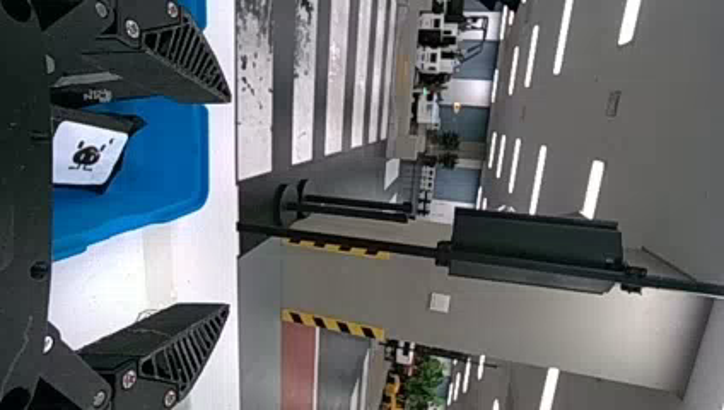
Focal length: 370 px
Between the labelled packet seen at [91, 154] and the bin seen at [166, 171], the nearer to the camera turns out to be the labelled packet.
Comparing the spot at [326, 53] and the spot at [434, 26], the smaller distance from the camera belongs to the spot at [326, 53].
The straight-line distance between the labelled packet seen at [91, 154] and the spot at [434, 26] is 9.50 meters.
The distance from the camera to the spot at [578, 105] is 4.79 meters.
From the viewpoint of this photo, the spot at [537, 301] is 2.35 meters away.
